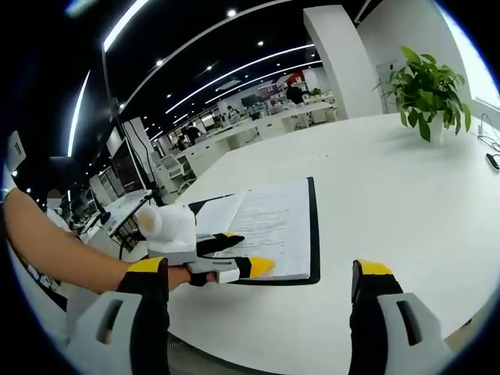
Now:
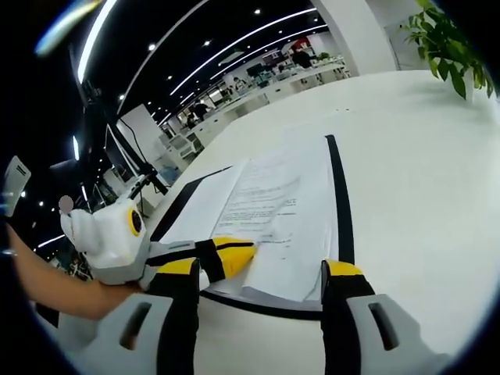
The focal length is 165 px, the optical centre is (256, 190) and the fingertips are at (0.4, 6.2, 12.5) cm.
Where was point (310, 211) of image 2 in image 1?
[296, 229]
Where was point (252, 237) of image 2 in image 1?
[256, 241]
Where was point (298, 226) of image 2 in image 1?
[288, 236]
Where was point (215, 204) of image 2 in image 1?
[222, 221]
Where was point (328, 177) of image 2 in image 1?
[307, 208]
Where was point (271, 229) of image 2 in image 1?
[270, 237]
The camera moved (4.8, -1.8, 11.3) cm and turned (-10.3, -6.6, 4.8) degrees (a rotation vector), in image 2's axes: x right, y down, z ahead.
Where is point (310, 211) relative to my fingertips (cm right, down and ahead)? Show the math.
Match in image 1: (296, 229)
Lens distortion: too large to triangulate
Depth ≈ 18.6 cm
Right of the camera ≈ 6.3 cm
Down from the camera ≈ 2.4 cm
From the fingertips = (right, down, depth) − fingertips = (6.3, 2.4, 18.6) − (0.4, 6.2, 12.5) = (5.9, -3.8, 6.1) cm
Between the fingers? no
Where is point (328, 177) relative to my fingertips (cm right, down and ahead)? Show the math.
Match in image 1: (307, 208)
Lens distortion: small
Without the rotation = (307, 208) rotated by (10.3, 6.6, -4.8) degrees = (329, 173)
Disparity in y = 173 − 177 = -4 px, too small to triangulate
Depth ≈ 21.5 cm
Right of the camera ≈ 10.0 cm
Down from the camera ≈ -1.9 cm
From the fingertips = (right, down, depth) − fingertips = (10.0, -1.9, 21.5) − (0.4, 6.2, 12.5) = (9.6, -8.1, 9.0) cm
Between the fingers? no
